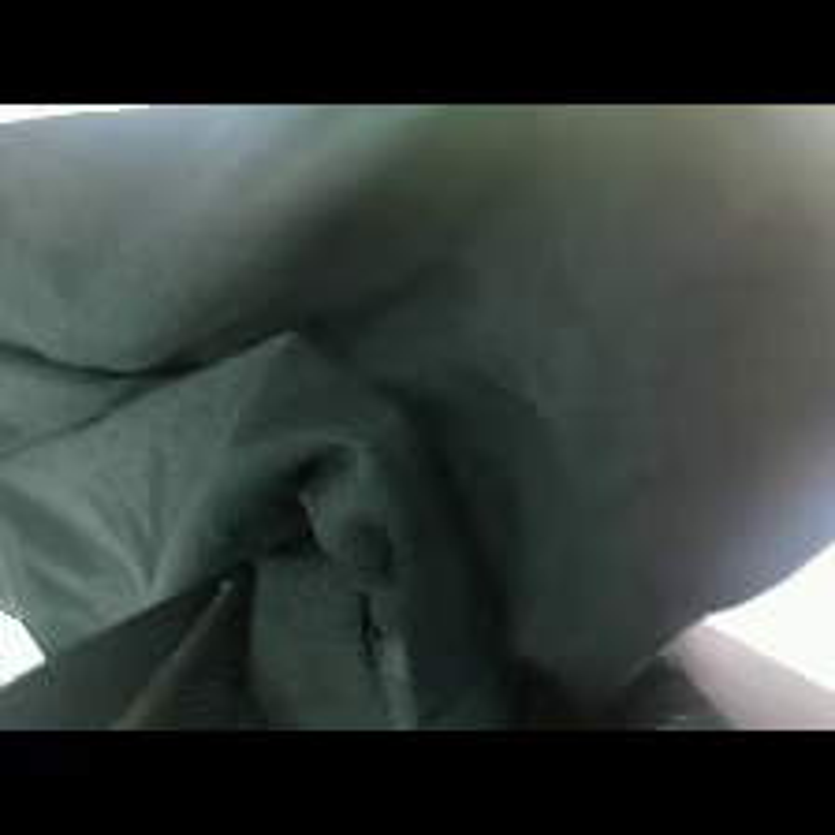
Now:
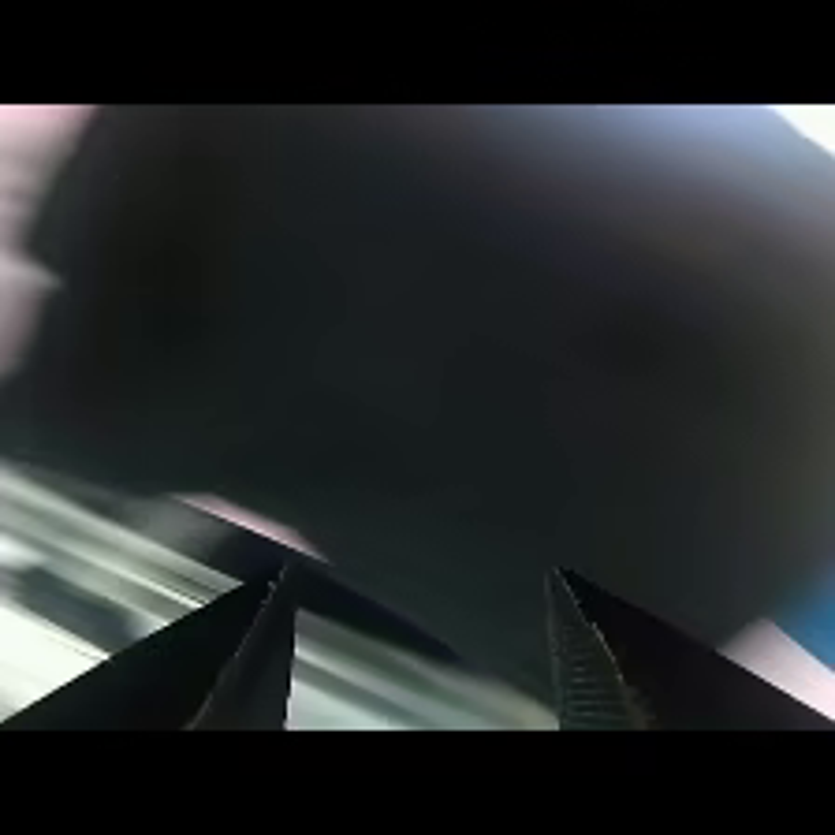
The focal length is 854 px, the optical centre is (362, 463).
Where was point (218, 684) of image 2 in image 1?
on the gripper
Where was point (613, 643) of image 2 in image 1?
on the gripper
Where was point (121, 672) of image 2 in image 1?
on the gripper
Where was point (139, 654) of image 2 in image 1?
on the gripper
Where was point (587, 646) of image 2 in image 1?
on the gripper
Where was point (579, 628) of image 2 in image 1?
on the gripper
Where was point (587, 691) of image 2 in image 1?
on the gripper
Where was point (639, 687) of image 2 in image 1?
on the gripper
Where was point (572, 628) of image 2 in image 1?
on the gripper
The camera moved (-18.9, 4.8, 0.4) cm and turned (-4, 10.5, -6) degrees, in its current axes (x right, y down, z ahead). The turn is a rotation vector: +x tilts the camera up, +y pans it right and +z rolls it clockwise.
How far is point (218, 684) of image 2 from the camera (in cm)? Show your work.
Match in image 1: it moves with the camera, so can't triangulate
Depth by eye ≈ 11.8 cm
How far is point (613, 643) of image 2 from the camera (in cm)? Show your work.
Match in image 1: it moves with the camera, so can't triangulate
Depth by eye ≈ 12.9 cm
